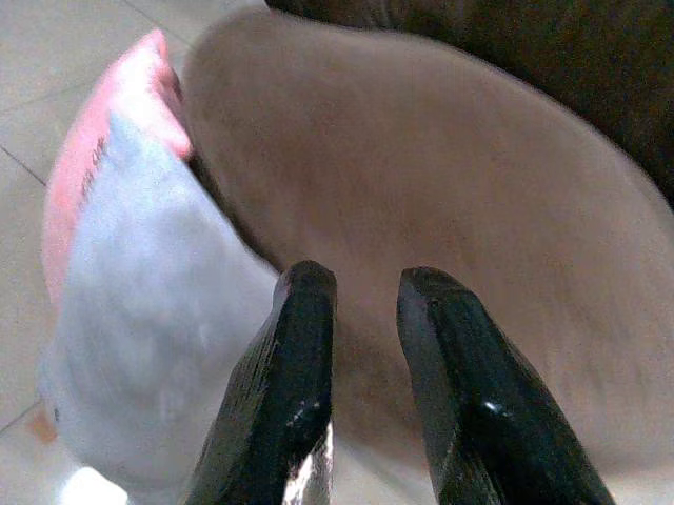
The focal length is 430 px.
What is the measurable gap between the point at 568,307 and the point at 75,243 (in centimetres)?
43.9

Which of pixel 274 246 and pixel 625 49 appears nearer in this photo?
pixel 274 246

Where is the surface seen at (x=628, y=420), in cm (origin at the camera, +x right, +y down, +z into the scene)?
(22.7, 13.2, 32.8)

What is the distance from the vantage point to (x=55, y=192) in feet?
1.797

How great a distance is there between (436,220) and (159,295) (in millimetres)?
238

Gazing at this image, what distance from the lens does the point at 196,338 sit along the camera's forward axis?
1.110ft

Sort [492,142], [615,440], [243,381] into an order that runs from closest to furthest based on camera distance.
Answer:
[243,381]
[615,440]
[492,142]

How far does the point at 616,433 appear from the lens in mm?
326

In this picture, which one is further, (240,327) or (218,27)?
(218,27)

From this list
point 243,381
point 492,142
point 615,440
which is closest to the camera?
point 243,381

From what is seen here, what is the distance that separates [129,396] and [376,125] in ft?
1.131

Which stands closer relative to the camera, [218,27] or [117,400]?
[117,400]

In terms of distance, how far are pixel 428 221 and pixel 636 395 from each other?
0.213m

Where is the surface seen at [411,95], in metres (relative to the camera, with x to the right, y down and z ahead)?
(0.082, -0.168, 0.458)

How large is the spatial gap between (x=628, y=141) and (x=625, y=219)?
21.9 centimetres

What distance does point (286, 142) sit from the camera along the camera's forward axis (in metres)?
0.402

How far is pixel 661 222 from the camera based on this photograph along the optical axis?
17.55 inches

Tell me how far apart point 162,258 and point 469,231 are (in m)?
0.257

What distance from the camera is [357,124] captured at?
407 millimetres

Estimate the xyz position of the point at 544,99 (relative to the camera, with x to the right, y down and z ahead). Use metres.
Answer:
(0.280, -0.202, 0.565)

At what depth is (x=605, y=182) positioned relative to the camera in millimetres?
460

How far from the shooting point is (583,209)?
416mm

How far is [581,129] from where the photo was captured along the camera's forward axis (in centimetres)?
53.2
